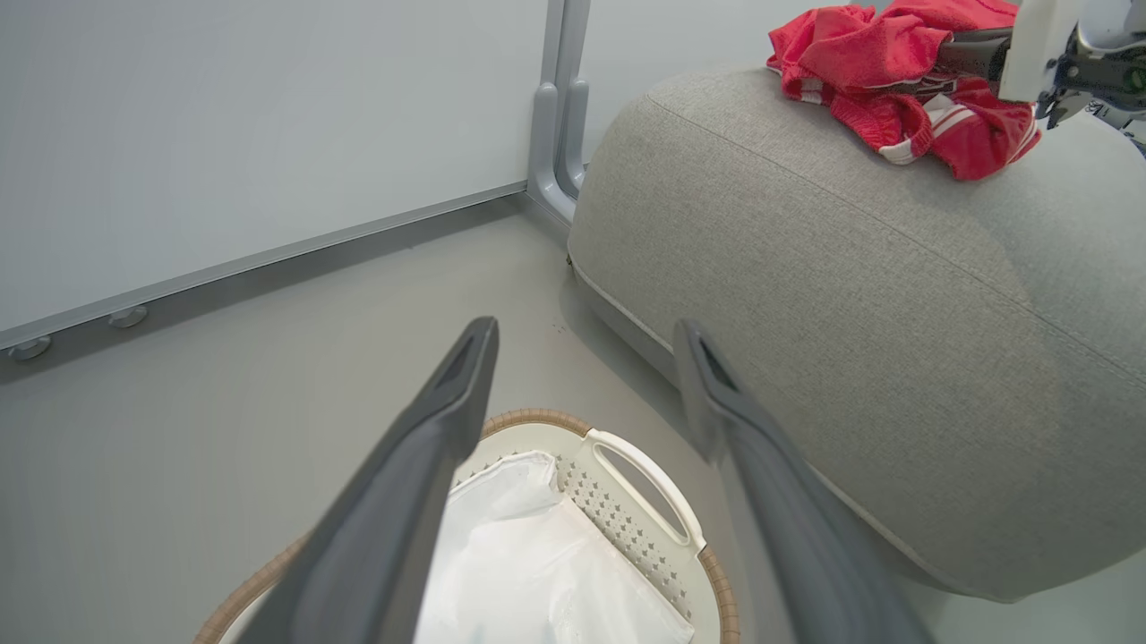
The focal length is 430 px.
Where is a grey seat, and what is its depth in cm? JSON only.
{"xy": [917, 300], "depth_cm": 30.8}
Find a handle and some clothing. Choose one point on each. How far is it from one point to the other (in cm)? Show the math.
Handle: pixel (690, 539), depth ≈ 31.4 cm
Clothing: pixel (853, 59), depth ≈ 33.7 cm
Gap in the image plane ≈ 40.1 cm
Depth gap = 33.7 - 31.4 = 2.3 cm
Total distance = √(gap in the image plane² + depth gap²) = √(40.1² + 2.3²) = 40.2 cm
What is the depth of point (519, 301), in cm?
65.8
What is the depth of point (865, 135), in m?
0.349
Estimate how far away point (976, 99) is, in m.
0.324
